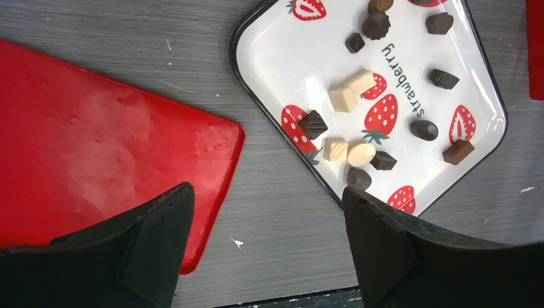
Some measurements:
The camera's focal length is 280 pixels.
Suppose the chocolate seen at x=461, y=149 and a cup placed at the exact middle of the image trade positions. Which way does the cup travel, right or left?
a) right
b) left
a)
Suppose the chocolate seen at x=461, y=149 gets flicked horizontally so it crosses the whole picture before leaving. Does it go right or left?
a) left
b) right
a)
